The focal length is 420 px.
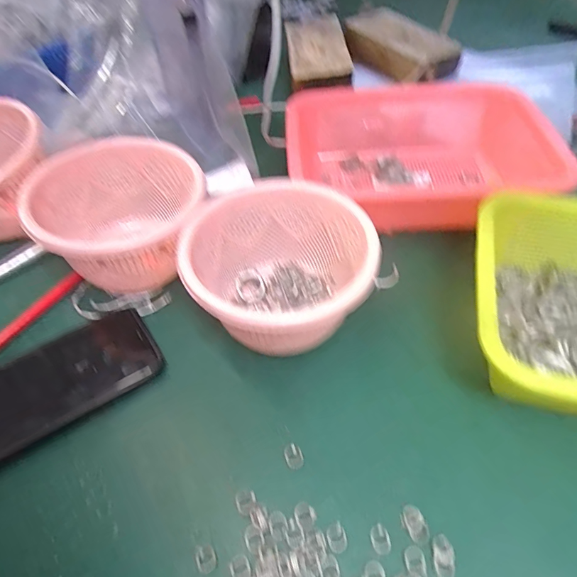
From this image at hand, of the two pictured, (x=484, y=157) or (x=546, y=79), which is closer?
(x=484, y=157)

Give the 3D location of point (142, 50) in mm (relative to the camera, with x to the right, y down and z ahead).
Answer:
(-178, -291, 525)

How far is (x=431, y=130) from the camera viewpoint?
0.54 metres

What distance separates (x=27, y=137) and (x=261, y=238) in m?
0.25

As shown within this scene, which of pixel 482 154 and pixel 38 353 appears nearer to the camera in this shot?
pixel 38 353

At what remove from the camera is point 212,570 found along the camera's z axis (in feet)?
0.85

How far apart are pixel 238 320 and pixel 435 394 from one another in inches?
6.73

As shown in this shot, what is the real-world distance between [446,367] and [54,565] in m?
0.31

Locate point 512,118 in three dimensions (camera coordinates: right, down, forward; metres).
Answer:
(0.245, -0.186, 0.469)

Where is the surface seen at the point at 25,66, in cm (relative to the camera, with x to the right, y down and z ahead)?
(-31.2, -26.3, 50.9)

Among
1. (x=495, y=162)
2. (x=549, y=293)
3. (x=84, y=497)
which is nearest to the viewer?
(x=84, y=497)

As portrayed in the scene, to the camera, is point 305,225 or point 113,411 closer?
point 113,411

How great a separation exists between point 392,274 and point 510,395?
146mm

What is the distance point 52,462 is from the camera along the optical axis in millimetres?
297

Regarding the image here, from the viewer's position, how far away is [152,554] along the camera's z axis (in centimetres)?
27.0

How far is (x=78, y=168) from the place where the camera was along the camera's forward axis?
0.39m

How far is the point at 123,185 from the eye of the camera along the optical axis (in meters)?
0.43

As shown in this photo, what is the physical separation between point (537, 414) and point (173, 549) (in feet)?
0.92

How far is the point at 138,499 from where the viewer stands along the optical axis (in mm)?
289

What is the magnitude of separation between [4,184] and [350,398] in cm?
34.9

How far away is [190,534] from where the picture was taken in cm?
27.7

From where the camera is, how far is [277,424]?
0.33 meters

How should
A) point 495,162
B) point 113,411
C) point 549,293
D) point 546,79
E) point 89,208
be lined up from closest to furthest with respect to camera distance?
1. point 113,411
2. point 549,293
3. point 89,208
4. point 495,162
5. point 546,79
